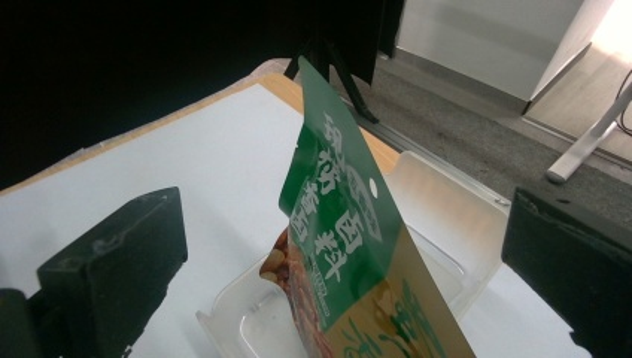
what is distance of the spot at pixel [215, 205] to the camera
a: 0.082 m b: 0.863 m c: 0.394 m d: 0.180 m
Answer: c
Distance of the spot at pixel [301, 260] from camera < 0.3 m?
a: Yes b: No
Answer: a
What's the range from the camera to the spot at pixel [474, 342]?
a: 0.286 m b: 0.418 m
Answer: a
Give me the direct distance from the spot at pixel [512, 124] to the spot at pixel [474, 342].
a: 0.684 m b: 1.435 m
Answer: b
